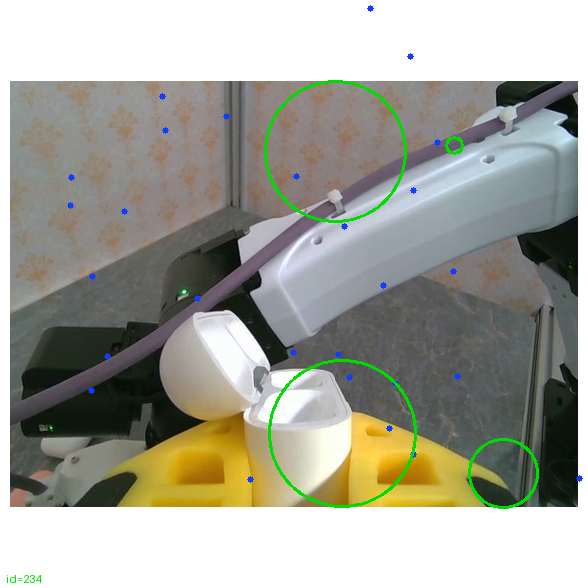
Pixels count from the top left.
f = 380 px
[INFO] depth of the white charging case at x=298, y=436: 6.3 centimetres
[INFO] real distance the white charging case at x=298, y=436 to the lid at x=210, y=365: 1.9 centimetres
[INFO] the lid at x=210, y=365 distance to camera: 6.5 centimetres
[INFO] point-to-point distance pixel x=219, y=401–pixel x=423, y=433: 45.6 centimetres
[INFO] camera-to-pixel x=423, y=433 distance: 46.1 centimetres
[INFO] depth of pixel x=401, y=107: 67.1 centimetres
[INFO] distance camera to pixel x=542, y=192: 18.4 centimetres
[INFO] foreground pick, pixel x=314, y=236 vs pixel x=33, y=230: Pixel x=314, y=236
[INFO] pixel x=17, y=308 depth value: 58.1 centimetres
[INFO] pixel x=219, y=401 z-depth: 6.7 centimetres
